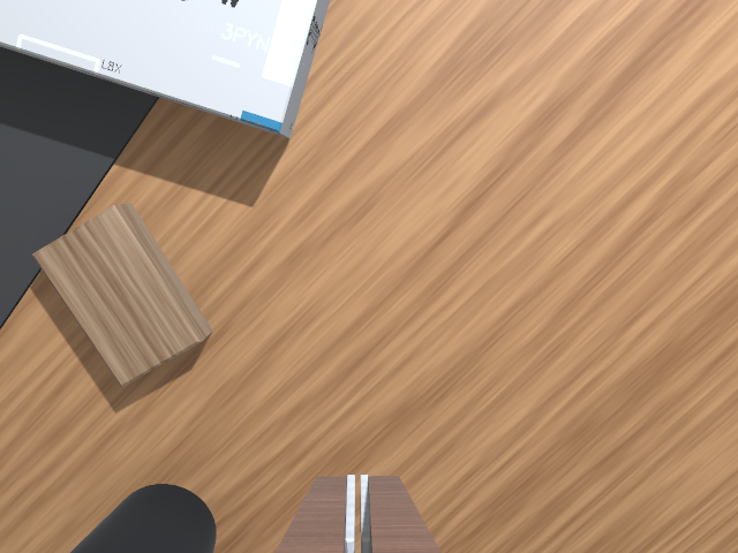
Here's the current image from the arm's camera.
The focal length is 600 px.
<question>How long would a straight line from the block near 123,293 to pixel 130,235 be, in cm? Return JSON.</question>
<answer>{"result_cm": 2.5}</answer>
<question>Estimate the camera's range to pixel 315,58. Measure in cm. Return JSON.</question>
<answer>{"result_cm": 25.9}</answer>
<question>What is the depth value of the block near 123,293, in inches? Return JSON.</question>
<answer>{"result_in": 10.0}</answer>
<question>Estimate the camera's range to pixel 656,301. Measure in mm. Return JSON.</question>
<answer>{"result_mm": 278}</answer>
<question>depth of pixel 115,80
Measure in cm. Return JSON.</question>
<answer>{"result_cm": 22.4}</answer>
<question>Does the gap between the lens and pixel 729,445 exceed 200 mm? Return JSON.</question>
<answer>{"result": true}</answer>
